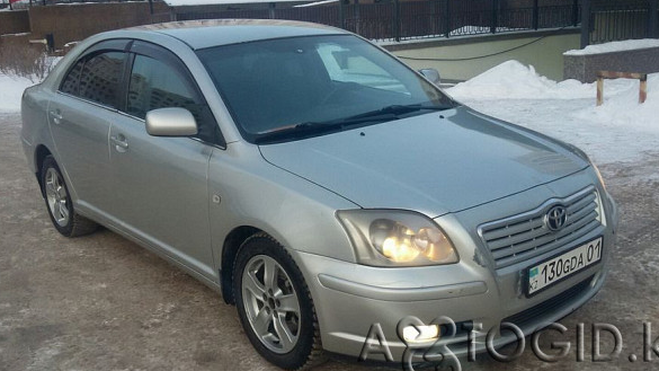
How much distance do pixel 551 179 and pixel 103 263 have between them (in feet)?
10.7

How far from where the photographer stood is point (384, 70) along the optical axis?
4.94 metres

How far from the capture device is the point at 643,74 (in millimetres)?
9162

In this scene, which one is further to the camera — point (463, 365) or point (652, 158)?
point (652, 158)

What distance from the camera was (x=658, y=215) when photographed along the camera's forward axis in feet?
18.9

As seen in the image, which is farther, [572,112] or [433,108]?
[572,112]

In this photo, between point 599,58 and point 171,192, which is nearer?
point 171,192

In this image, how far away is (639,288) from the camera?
4.42 metres

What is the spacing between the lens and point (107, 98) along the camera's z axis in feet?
16.4

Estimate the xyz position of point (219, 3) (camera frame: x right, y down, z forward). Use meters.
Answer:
(-3.15, -5.17, 21.68)

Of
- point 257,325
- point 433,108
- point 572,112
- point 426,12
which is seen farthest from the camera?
point 426,12

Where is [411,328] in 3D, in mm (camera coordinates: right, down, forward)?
(342, 595, 3145)

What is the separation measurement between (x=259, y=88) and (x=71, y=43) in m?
24.5

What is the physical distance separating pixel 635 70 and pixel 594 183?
463 inches

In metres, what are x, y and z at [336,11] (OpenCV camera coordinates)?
(0.19, -4.94, 21.63)

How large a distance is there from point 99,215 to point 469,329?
2.97 m

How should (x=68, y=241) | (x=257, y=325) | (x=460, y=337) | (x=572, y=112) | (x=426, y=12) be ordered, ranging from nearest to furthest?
(x=460, y=337) → (x=257, y=325) → (x=68, y=241) → (x=572, y=112) → (x=426, y=12)

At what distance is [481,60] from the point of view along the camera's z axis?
66.2 feet

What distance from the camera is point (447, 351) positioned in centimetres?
318

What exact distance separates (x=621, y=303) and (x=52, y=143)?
4.10m

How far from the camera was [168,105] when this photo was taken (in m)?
4.36

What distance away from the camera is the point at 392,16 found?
69.7 ft

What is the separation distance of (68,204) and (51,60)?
1662cm
